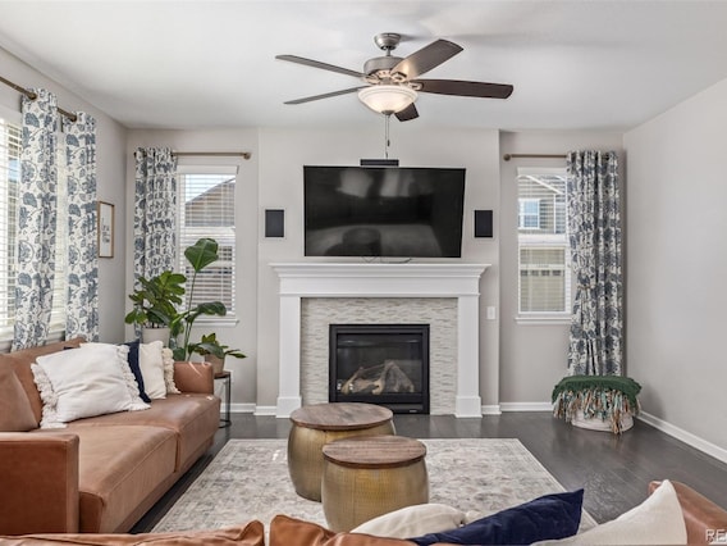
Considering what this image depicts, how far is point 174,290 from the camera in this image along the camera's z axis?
5.10m

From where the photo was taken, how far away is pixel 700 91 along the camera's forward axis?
4.56m

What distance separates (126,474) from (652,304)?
4.60 meters

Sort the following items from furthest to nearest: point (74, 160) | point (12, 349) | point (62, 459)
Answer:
point (74, 160), point (12, 349), point (62, 459)

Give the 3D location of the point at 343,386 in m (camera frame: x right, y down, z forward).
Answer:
(-0.19, 1.10, 5.74)

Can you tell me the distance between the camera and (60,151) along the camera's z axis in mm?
4649

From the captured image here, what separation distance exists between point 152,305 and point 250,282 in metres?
1.05

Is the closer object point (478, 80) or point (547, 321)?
point (478, 80)

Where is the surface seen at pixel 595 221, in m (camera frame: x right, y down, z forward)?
(2.31, -0.51, 5.81)

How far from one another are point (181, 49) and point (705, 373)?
4473 millimetres

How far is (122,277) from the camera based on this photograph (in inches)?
227

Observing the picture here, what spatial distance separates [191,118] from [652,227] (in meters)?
4.36

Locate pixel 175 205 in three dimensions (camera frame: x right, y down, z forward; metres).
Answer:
(-1.87, -0.67, 5.95)

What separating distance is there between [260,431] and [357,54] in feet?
10.4

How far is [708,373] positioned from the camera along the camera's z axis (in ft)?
14.7

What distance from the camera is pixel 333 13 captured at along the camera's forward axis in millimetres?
3265

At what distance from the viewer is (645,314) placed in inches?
216

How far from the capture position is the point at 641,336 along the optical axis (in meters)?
5.57

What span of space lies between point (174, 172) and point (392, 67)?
3.26 m

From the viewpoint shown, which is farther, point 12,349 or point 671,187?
point 671,187

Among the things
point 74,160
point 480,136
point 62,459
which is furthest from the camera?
point 480,136

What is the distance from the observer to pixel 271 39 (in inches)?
144

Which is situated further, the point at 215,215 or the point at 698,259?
the point at 215,215
